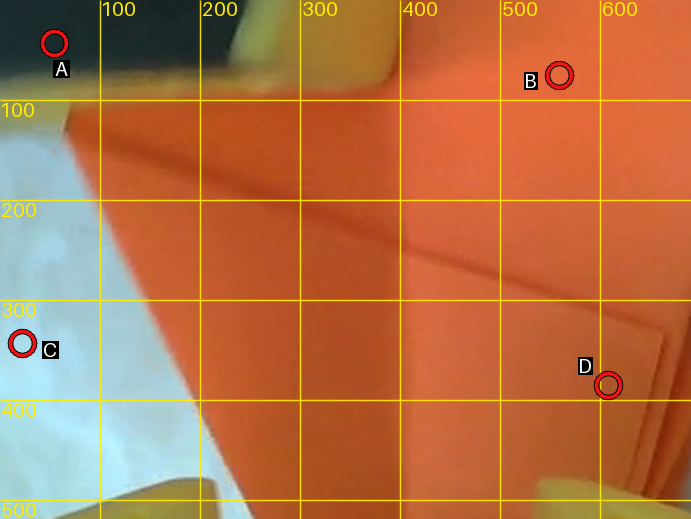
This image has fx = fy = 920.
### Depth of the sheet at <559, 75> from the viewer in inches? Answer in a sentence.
The estimated depth of the sheet at <559, 75> from the camera is 5 inches.

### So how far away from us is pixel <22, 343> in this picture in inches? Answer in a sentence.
Along the camera's viewing axis, pixel <22, 343> is 8 inches out.

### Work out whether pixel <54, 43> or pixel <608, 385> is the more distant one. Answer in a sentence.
Between pixel <54, 43> and pixel <608, 385>, the one lying at greater depth is pixel <608, 385>.

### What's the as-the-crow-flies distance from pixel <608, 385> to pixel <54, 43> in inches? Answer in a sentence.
The segment joining pixel <608, 385> and pixel <54, 43> has a length of 3 inches.

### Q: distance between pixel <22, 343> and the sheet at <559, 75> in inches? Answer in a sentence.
Taking depth into account, pixel <22, 343> and the sheet at <559, 75> are 6 inches apart.

